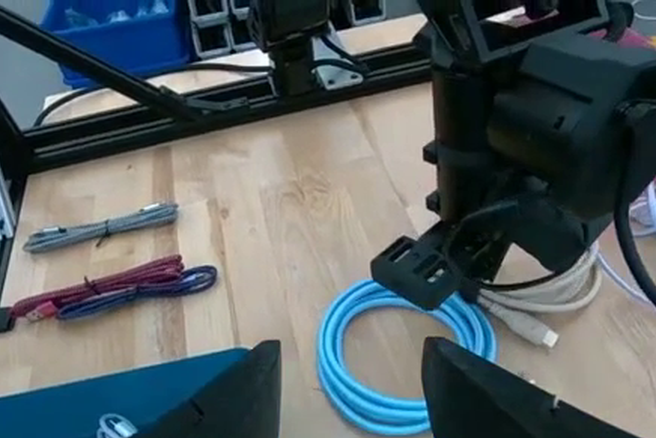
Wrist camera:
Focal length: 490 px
Q: Which direction, right or left, gets the white coil at (548, 307) over to the blue coil at (376, 361)?
A: left
Q: is the teal tray at (17, 429) down or up from the white coil at (548, 307) in the frame
A: down
Q: Which direction, right or left, gets the teal tray at (17, 429) over to the white coil at (548, 307)?
A: right
